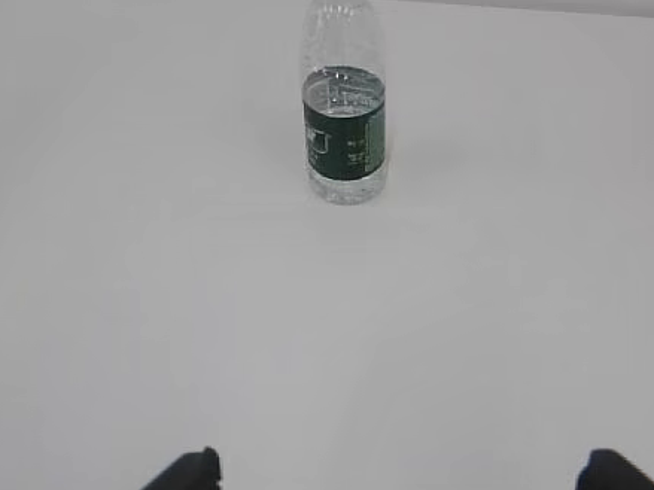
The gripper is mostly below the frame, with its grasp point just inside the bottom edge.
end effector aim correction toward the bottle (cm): 2.4 to the left / 4.1 up
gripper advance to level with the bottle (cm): 39.5
